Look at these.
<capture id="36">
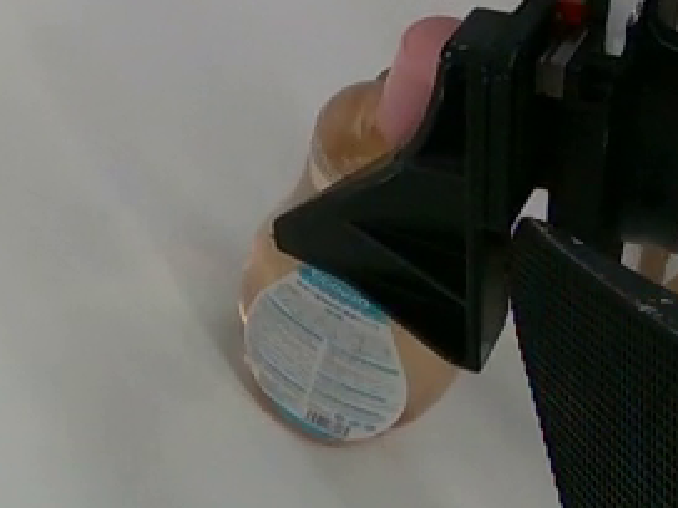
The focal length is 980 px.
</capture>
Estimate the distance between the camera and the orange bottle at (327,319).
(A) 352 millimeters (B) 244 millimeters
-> A
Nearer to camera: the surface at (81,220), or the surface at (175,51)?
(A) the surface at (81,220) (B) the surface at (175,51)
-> A
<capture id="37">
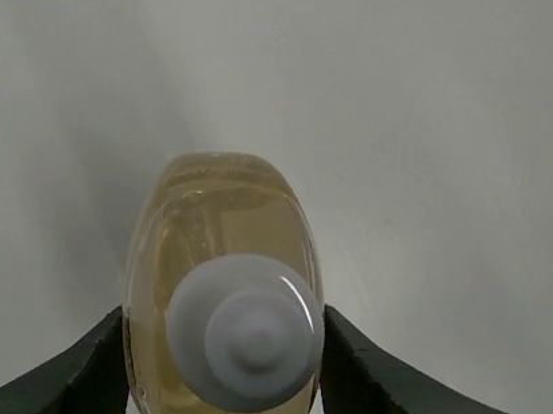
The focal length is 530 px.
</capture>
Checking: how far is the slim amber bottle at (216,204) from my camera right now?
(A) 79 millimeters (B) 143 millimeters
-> B
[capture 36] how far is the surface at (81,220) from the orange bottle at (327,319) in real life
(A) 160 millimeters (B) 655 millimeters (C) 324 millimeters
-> A
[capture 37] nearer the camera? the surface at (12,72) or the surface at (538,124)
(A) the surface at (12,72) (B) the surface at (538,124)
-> A
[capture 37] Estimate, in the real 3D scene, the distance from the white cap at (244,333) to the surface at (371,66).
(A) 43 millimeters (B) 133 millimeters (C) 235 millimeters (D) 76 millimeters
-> C
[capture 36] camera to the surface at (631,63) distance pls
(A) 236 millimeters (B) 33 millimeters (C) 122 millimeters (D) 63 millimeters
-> A
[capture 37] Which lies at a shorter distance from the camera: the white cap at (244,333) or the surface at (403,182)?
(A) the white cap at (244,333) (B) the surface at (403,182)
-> A
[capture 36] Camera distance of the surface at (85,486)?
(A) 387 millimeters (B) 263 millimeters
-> A
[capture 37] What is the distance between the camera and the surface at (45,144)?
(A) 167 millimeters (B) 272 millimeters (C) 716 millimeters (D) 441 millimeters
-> B
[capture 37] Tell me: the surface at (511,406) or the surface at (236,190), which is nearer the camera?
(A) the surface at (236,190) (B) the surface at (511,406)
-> A
